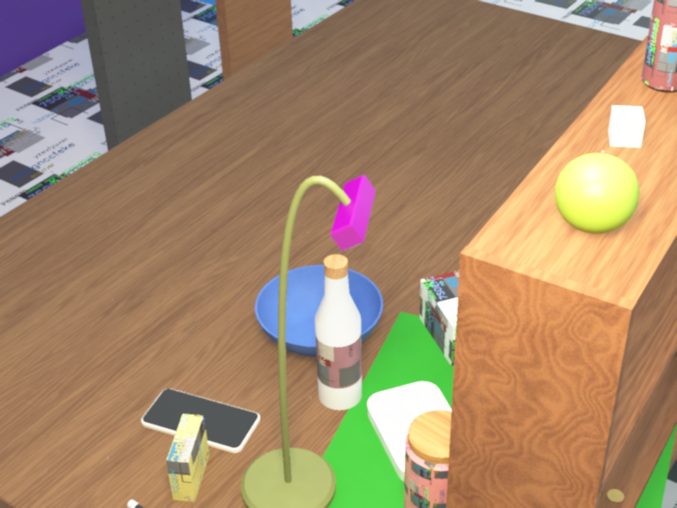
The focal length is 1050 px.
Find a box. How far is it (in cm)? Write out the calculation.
Location: (188, 457)
Edge pixels: (174, 499), (200, 415)
Apparent span = √((200 − 174)² + (499 − 415)²) = 88 px
Actual span ≈ 10.8 cm
Distance from the camera = focal length × actual span / apparent span = 1050 × 10.8 / 88 = 128.9 cm
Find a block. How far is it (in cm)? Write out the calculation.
Location: (626, 126)
Edge pixels: (625, 145), (627, 106)
Apparent span = √((627 − 625)² + (145 − 106)²) = 39 px
Actual span ≈ 3.9 cm
Distance from the camera = focal length × actual span / apparent span = 1050 × 3.9 / 39 = 105.0 cm
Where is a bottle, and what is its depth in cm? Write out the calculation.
Location: (338, 339)
Edge pixels: (316, 332), (360, 330)
Apparent span = √((360 − 316)² + (332 − 330)²) = 44 px
Actual span ≈ 5.7 cm
Distance from the camera = focal length × actual span / apparent span = 1050 × 5.7 / 44 = 136.0 cm
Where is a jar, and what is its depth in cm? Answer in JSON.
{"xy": [427, 460], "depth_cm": 117.3}
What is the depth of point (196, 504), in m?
1.31
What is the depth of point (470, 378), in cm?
100.5
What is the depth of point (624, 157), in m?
1.05
